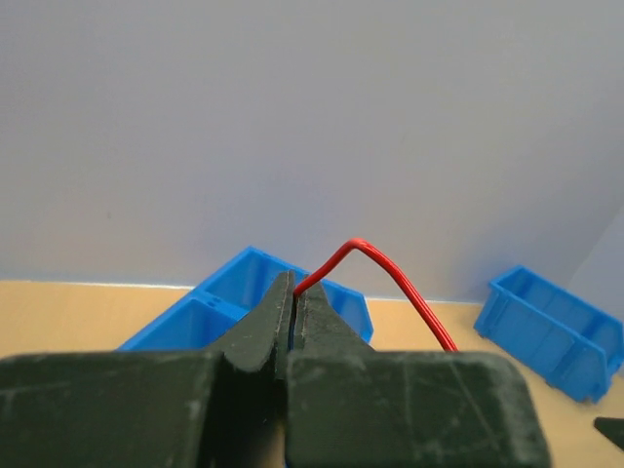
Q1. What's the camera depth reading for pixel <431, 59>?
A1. ~21.8 inches

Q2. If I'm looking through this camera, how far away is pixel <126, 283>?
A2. ~25.5 inches

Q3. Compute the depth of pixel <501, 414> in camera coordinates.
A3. ~1.2 inches

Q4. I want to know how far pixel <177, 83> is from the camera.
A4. ~19.9 inches

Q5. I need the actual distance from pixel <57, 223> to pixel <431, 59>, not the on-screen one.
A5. ~24.0 inches

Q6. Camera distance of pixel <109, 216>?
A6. ~23.1 inches

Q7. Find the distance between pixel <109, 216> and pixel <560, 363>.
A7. ~30.7 inches

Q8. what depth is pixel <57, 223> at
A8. ~22.6 inches

